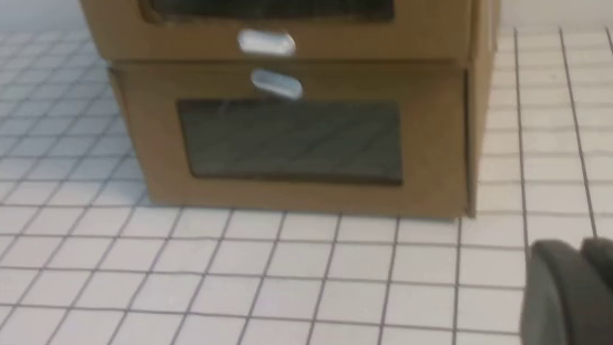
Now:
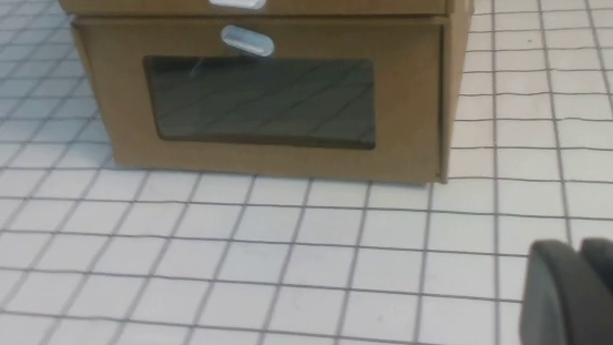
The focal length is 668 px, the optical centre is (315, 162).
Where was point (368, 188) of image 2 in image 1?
[397, 223]
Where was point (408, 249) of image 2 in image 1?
[440, 283]
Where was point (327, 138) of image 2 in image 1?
[356, 174]
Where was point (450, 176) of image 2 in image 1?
[478, 210]
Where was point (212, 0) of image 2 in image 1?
[243, 46]
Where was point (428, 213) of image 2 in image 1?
[458, 248]
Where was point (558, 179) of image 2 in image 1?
[587, 212]
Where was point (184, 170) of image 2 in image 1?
[217, 206]
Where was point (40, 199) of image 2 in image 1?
[78, 236]
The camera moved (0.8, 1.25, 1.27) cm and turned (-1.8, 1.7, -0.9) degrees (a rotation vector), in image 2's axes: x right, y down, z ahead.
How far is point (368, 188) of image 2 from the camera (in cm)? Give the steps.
Same point in image 1: (397, 223)
Lens distortion: small
With the camera's turn undone = (397, 223) rotated by (1.8, -1.7, 0.9) degrees = (376, 203)
Parallax in y = 203 - 188 = 15 px
Pixels from centre = 203 - 162 = 41 px
Depth = (focal length * move down - pixels from centre * move ahead) / parallax = (668 * 1.25 - 41 * 1.27) / 15 = (835 - 52.07) / 15 = 782.93 / 15 = 52.2 cm
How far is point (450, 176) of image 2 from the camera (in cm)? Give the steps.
Same point in image 1: (478, 210)
Lens distortion: small
With the camera's turn undone = (478, 210) rotated by (1.8, -1.7, 0.9) degrees = (456, 191)
Parallax in y = 191 - 176 = 15 px
Pixels from centre = 191 - 162 = 29 px
Depth = (focal length * move down - pixels from centre * move ahead) / parallax = (668 * 1.25 - 29 * 1.27) / 15 = (835 - 36.83) / 15 = 798.17 / 15 = 53.2 cm
